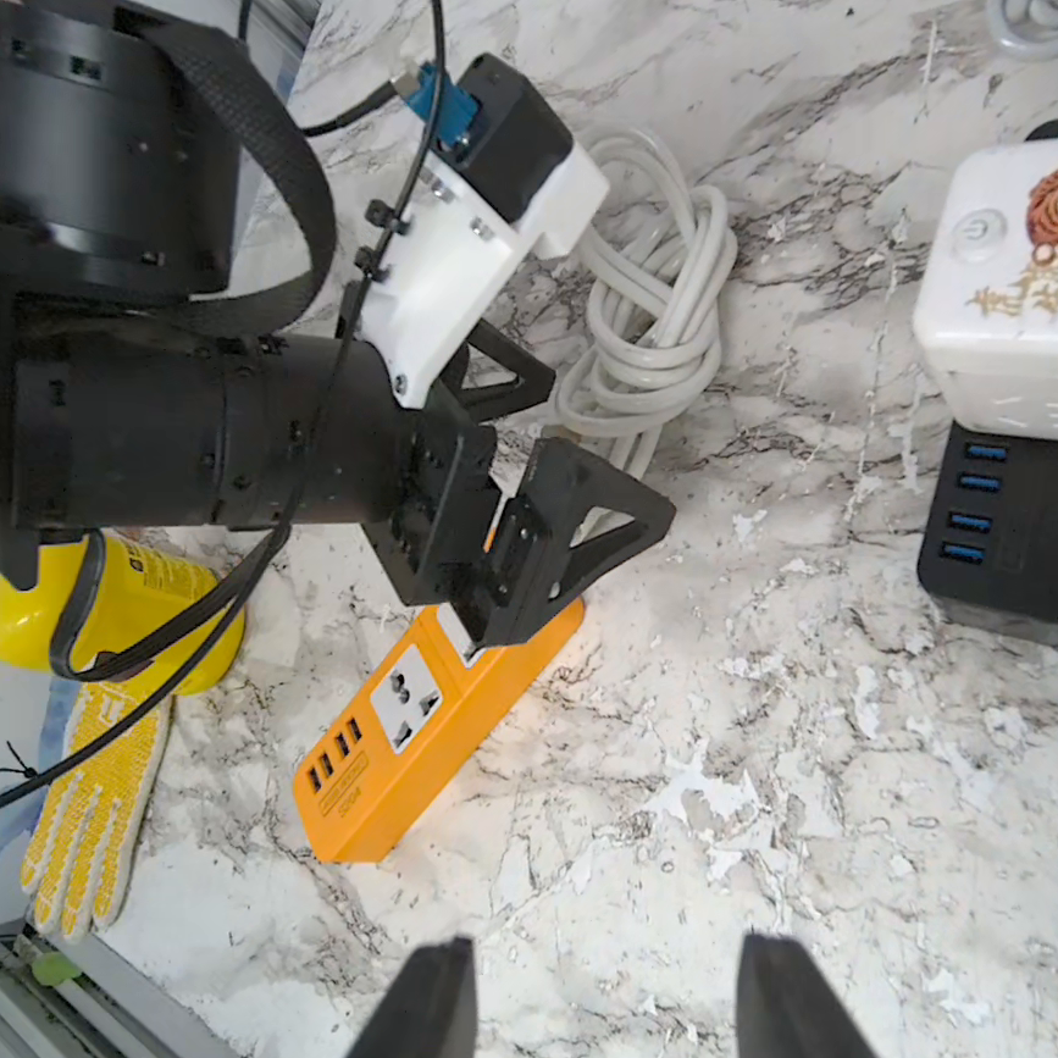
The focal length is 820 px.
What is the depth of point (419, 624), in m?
0.372
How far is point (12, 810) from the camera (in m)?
0.604
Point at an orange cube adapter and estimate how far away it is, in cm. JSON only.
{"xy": [433, 699], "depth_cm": 35.9}
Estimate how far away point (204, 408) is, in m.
0.205
